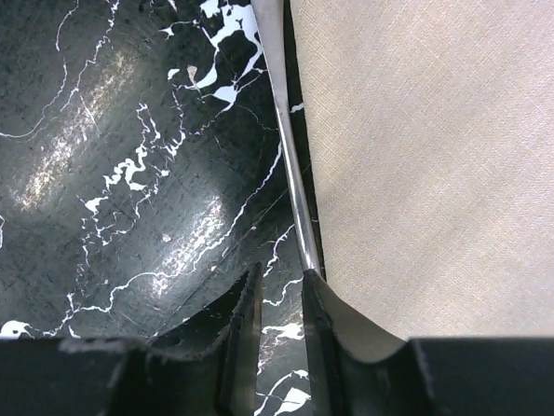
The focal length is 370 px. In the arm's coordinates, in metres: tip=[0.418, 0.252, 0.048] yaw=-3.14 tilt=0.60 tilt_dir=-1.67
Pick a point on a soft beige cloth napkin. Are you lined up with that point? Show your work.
Soft beige cloth napkin: at (441, 102)
Going straight down, the gripper lands at: (274, 246)
Gap right in the image ≈ 0.075 m
Gap up in the image ≈ 0.069 m
Image right, in the arm's axes = (cos(yaw), sin(yaw)) = (cos(-3.14), sin(-3.14)) = (-1.000, -0.002)
Image up, in the arm's axes = (-sin(yaw), cos(yaw)) = (0.002, -1.000)
Move = gap right × image right + gap up × image up = 0.075 × (-1.000, -0.002) + 0.069 × (0.002, -1.000) = (-0.075, -0.069) m
Target = tip + move = (0.418, 0.252) + (-0.075, -0.069) = (0.343, 0.183) m
Length of the move = √((-0.075)² + (-0.069)²) = 0.102 m
Lined up (within 0.02 m)? 0.102 ≥ 0.02, so no
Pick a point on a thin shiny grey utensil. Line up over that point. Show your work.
Thin shiny grey utensil: at (267, 30)
Going straight down, the gripper lands at: (274, 246)
Gap right in the image ≈ -0.002 m
Gap up in the image ≈ 0.098 m
Image right, in the arm's axes = (cos(yaw), sin(yaw)) = (cos(-3.14), sin(-3.14)) = (-1.000, -0.002)
Image up, in the arm's axes = (-sin(yaw), cos(yaw)) = (0.002, -1.000)
Move = gap right × image right + gap up × image up = -0.002 × (-1.000, -0.002) + 0.098 × (0.002, -1.000) = (0.002, -0.098) m
Target = tip + move = (0.418, 0.252) + (0.002, -0.098) = (0.420, 0.154) m
Length of the move = √(0.002² + (-0.098)²) = 0.098 m
Lined up already (within 0.02 m)? 0.098 ≥ 0.02, so no
